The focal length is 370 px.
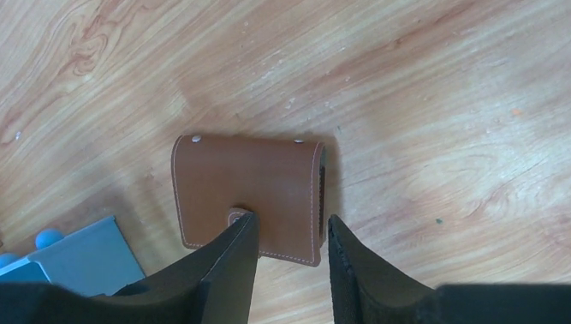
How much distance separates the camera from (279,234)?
0.229 metres

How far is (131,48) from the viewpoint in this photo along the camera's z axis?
267mm

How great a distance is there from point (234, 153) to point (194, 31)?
84 millimetres

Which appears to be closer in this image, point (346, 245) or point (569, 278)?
point (346, 245)

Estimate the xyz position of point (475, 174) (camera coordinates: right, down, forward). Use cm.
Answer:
(10.7, 0.7, 20.0)

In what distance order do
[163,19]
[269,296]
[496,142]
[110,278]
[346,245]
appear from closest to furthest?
[346,245]
[496,142]
[163,19]
[269,296]
[110,278]

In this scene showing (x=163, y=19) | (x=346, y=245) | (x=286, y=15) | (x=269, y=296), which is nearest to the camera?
(x=346, y=245)

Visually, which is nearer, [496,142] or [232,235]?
[232,235]

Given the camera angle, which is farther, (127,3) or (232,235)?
(127,3)

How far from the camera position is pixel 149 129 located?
0.280m

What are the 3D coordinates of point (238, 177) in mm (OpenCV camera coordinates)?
(-29, 10, 232)

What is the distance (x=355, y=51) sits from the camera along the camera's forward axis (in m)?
0.209

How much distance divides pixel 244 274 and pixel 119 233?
0.242 metres

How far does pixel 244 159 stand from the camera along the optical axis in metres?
0.229

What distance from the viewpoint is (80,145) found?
312mm

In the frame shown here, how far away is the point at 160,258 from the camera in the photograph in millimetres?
312

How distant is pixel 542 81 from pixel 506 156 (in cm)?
4.1

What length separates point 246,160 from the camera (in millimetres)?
229

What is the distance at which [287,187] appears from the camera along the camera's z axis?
21.9 cm

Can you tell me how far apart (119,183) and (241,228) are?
219 mm

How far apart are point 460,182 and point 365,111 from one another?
0.067m

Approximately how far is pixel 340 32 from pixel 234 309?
16.3cm

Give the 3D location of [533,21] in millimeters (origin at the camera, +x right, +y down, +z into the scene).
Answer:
(120, -68, 173)
